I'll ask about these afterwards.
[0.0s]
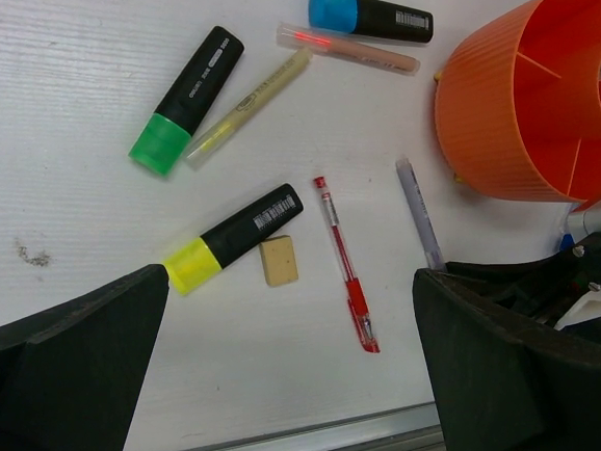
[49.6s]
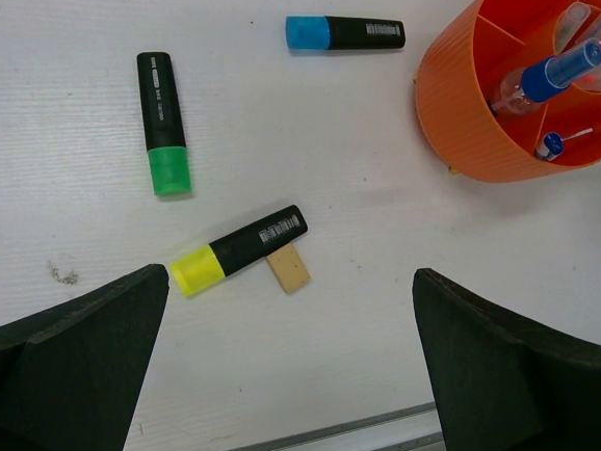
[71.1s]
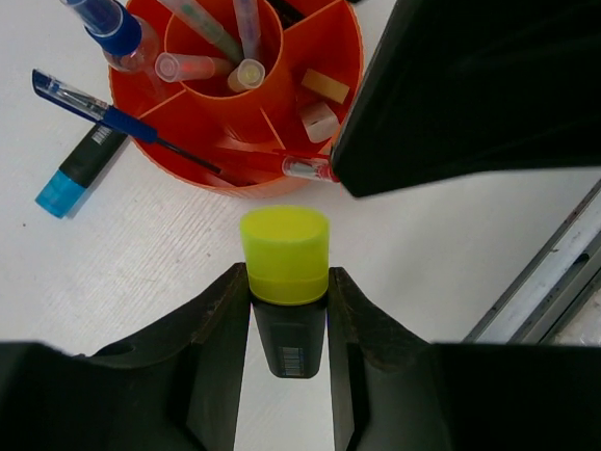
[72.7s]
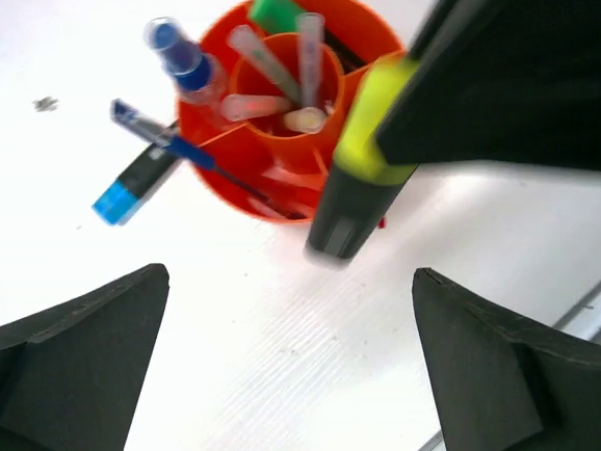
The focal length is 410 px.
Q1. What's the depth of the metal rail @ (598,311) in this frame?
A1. 0.308m

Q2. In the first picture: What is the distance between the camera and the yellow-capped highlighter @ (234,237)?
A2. 0.271m

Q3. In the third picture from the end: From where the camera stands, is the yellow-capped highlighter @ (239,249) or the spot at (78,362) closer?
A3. the spot at (78,362)

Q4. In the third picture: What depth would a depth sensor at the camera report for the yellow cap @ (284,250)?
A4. 0.112m

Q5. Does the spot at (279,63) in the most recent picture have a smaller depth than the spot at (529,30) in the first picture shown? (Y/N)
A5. Y

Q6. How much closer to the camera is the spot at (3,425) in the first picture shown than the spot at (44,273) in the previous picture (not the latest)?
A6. 0.259m

